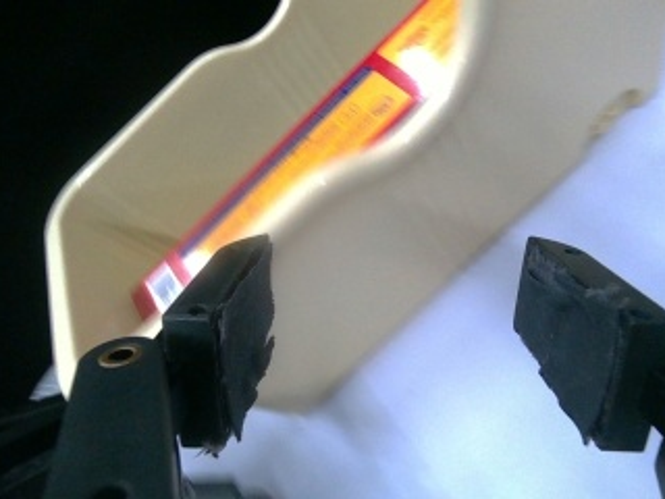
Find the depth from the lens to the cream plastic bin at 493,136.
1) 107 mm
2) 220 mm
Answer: 2
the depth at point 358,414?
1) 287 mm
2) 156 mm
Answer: 1
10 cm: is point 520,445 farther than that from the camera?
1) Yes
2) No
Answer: 1
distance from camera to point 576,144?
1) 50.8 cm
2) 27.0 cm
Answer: 2
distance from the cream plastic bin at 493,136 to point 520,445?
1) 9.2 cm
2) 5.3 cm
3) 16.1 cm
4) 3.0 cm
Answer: 3
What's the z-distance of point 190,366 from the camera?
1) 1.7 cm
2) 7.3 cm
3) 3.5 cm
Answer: 2
